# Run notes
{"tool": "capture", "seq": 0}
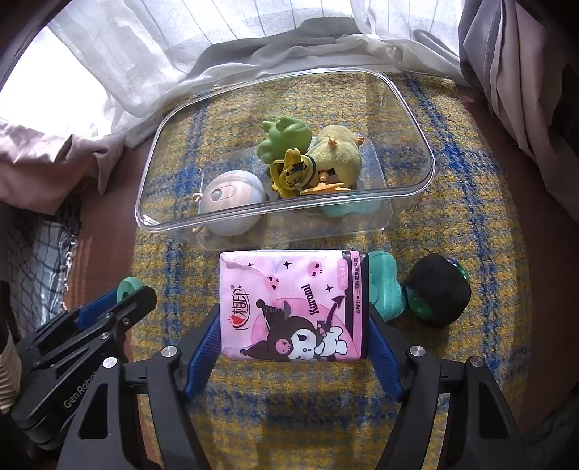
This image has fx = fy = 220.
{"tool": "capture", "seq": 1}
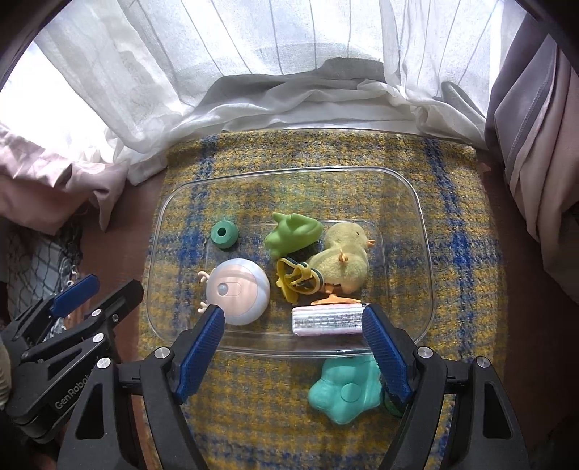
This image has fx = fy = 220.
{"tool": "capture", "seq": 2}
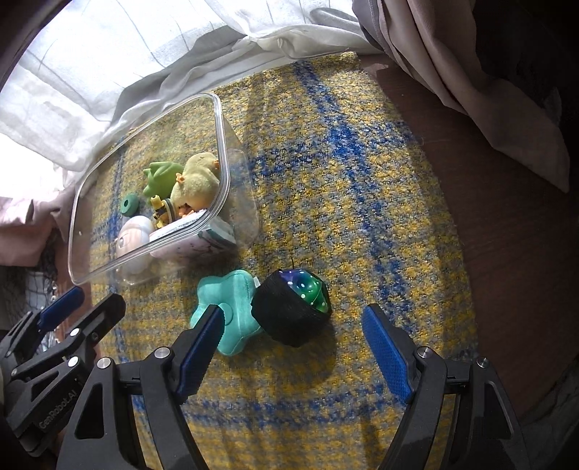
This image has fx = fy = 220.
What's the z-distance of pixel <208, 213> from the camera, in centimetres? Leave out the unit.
14.8
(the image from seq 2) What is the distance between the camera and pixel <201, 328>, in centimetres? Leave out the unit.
8.7
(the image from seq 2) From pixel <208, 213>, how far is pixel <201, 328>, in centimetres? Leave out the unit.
8.6
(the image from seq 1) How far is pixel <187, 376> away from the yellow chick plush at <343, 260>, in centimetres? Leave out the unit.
16.0
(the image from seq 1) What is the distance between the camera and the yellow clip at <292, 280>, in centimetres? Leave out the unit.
20.7
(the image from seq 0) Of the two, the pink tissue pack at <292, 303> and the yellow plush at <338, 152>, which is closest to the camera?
pink tissue pack
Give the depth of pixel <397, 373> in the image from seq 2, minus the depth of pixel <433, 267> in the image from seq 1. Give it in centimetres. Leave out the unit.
-17.1
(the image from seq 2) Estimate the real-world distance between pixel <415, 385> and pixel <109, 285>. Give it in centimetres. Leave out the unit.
36.0
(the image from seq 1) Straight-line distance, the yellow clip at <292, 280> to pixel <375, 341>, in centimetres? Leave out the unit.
12.4
